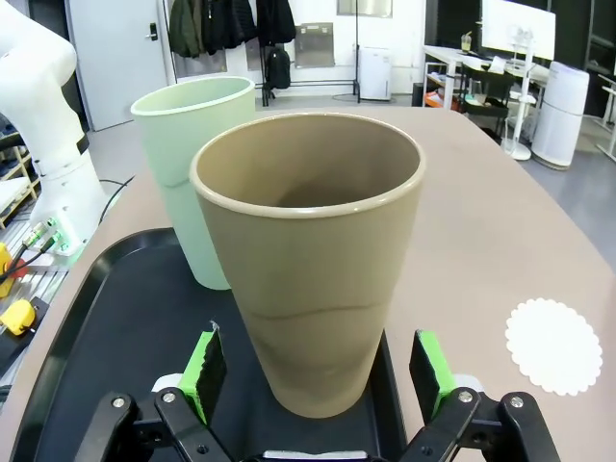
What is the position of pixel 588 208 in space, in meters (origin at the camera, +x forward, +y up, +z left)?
(1.911, 0.241, -1.997)

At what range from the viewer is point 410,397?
0.207 m

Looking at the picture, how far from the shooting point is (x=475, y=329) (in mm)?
243

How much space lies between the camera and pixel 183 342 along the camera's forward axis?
9.66 inches

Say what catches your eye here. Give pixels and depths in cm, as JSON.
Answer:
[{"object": "tall brown matte tumbler", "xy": [309, 261], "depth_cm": 10.1}, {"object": "lacy white doily", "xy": [556, 345], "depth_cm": 22.1}]

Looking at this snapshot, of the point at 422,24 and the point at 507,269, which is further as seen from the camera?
the point at 422,24

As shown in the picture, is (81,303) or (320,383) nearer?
(320,383)

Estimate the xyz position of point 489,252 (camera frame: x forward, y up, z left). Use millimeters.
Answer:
(312, -10, -178)

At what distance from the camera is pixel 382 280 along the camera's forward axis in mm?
120

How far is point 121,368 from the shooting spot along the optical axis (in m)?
0.225

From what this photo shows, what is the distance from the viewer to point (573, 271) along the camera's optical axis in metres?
0.281

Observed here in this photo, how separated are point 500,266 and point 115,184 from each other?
8.643ft

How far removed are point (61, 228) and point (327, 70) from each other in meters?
3.646

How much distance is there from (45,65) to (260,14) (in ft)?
10.840

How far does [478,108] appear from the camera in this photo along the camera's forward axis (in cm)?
224.8

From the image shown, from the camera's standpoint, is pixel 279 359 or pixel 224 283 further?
pixel 224 283

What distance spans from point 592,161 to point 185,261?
3753mm

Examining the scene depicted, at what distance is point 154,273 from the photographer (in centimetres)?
30.5
